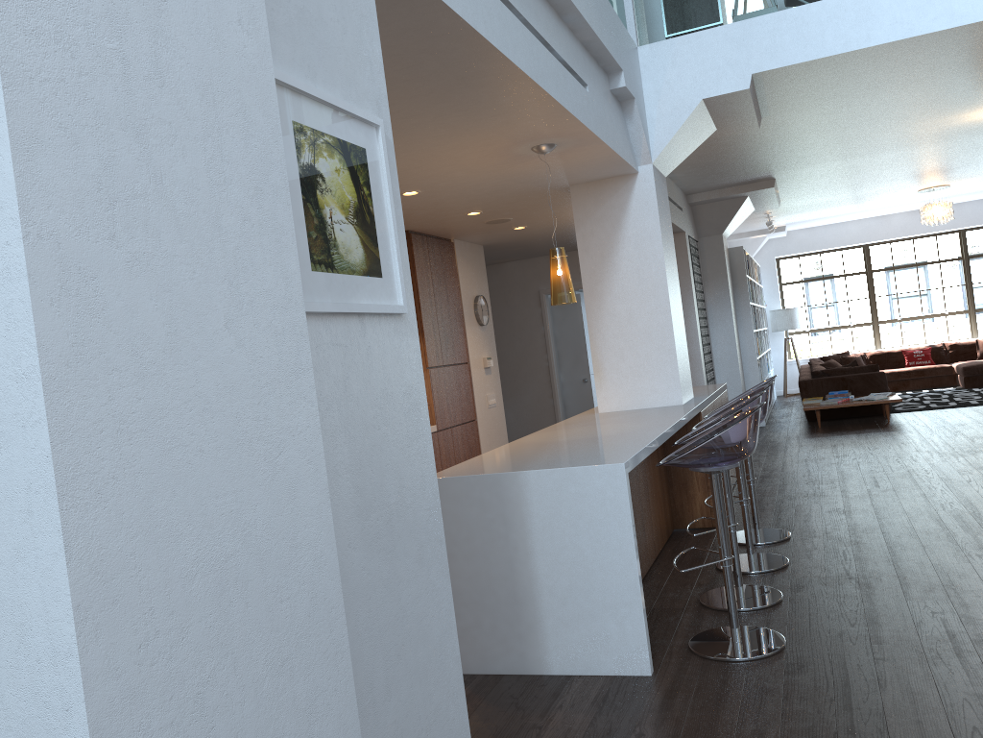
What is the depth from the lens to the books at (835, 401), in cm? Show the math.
Opposite edges: (821, 401), (853, 399)
Real size across the view ~ 38.9 cm
Size in pixels = sqrt((853 - 821)**2 + (401 - 399)**2) = 32 px
Focal length ~ 850 px
Depth = focal length * real size / size in pixels = 850 * 38.9 / 32 = 1033.3 cm
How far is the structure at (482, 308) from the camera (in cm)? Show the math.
Opposite edges: (480, 294), (481, 326)
Real size across the view ~ 31.0 cm
Size in pixels = sqrt((481 - 480)**2 + (326 - 294)**2) = 32 px
Depth = focal length * real size / size in pixels = 850 * 31.0 / 32 = 823.4 cm
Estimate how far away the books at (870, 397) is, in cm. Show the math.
Opposite edges: (855, 398), (889, 396)
Real size across the view ~ 42.0 cm
Size in pixels = sqrt((889 - 855)**2 + (398 - 396)**2) = 34 px
Depth = focal length * real size / size in pixels = 850 * 42.0 / 34 = 1050.0 cm
